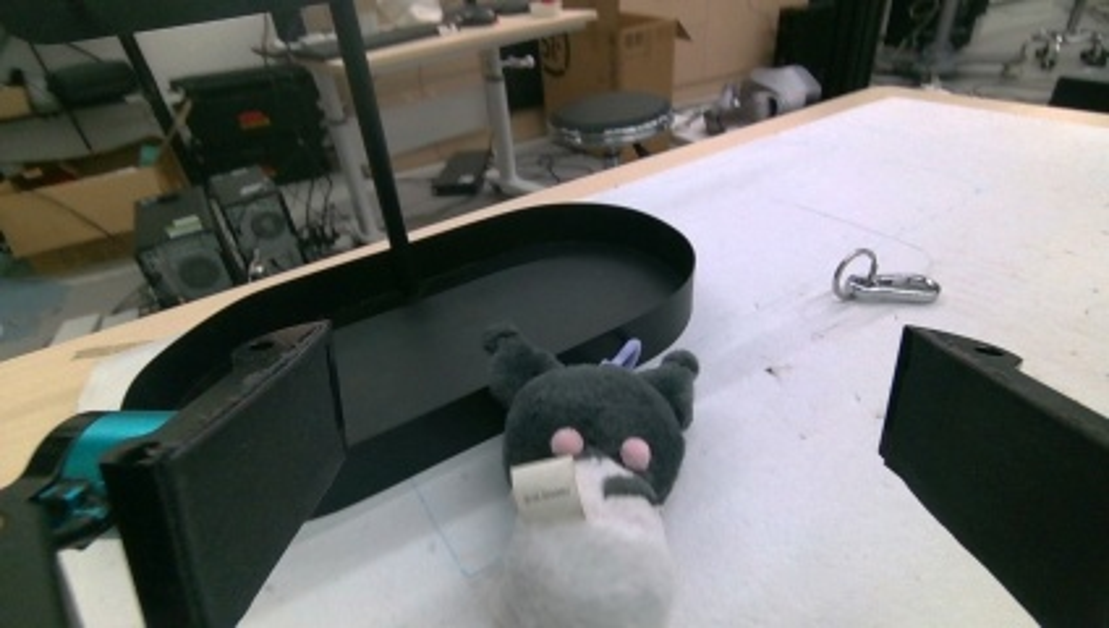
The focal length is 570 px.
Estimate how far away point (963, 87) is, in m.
2.86
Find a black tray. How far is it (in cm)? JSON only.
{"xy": [576, 270], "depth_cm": 37.2}
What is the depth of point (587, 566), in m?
0.14
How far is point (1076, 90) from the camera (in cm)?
169.5
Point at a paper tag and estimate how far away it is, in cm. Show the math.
Location: (545, 480)
Edge pixels: (540, 460), (551, 522)
Apparent size = sqrt((551 - 540)^2 + (522 - 460)^2) = 63 px
Real size: about 1.6 cm
Depth = focal length * real size / apparent size = 570 * 1.6 / 63 = 14.5 cm
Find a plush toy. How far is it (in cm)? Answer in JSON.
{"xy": [597, 412], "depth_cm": 18.9}
